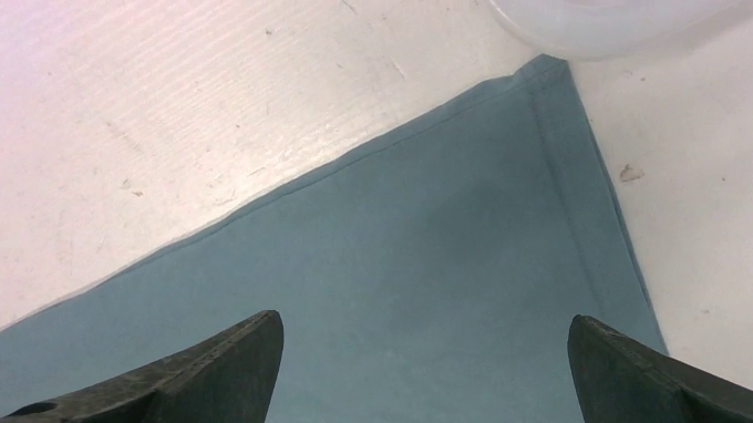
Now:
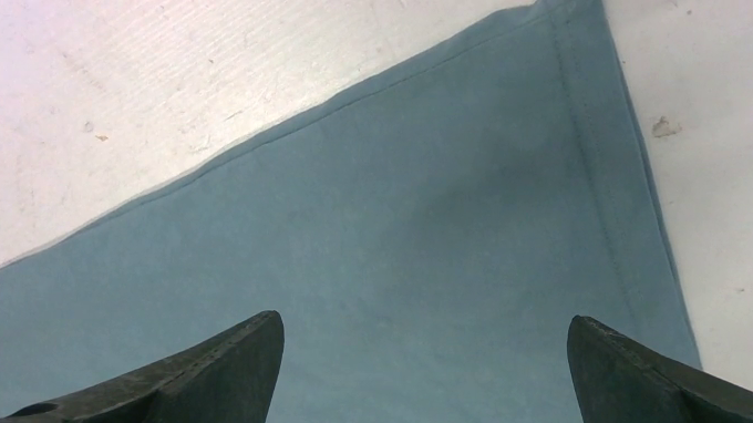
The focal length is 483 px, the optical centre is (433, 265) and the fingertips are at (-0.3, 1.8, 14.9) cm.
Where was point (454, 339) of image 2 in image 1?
[455, 365]
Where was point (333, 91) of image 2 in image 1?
[344, 149]
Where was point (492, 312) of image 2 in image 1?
[488, 339]
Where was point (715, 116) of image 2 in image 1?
[672, 163]
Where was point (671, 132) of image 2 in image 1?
[636, 177]
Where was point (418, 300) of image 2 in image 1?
[421, 331]
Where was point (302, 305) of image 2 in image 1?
[316, 338]
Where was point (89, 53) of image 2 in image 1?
[130, 121]
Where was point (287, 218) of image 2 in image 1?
[303, 260]
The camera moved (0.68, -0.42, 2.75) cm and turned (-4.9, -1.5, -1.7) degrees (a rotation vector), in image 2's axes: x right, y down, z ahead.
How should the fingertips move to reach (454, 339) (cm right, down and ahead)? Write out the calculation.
Match in image 1: (455, 365)
Lens distortion: small
Corrected for the turn = (455, 365) rotated by (4.9, 1.5, 1.7) degrees = (465, 323)
Parallax in y = 323 - 339 = -16 px
Pixels from centre = 323 - 265 = 58 px
Depth = (focal length * move down - pixels from centre * move ahead) / parallax = (483 * (-0.42) - 58 * 2.75) / (-16) = (-202.86 - 159.5) / (-16) = -362.36 / (-16) = 22.6 cm
Right of the camera = (x - centre x) * depth / focal length = (454 - 433) * 22.6 / 483 = 1.0 cm
Down from the camera = (y - centre y) * depth / focal length = (339 - 265) * 22.6 / 483 = 3.5 cm
Offset = (right, down, depth) - fingertips = (1.0, 3.5, 22.6) - (-0.3, 1.8, 14.9) = (1.3, 1.7, 7.7) cm
Between the fingers? no
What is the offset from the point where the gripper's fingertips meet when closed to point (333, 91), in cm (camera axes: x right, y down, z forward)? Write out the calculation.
Match in image 1: (344, 149)
Lens distortion: small
Corrected for the turn = (344, 149) rotated by (4.9, 1.5, 1.7) degrees = (359, 102)
Parallax in x = 359 - 333 = 26 px
Pixels from centre = 359 - 433 = -74 px
Depth = (focal length * move right - pixels from centre * move ahead) / parallax = (483 * 0.68 - (-74) * 2.75) / 26 = (328.44 - (-203.5)) / 26 = 531.94 / 26 = 20.5 cm
Right of the camera = (x - centre x) * depth / focal length = (333 - 433) * 20.5 / 483 = -4.2 cm
Down from the camera = (y - centre y) * depth / focal length = (91 - 265) * 20.5 / 483 = -7.4 cm
Offset = (right, down, depth) - fingertips = (-4.2, -7.4, 20.5) - (-0.3, 1.8, 14.9) = (-3.9, -9.2, 5.6) cm
Between the fingers? no
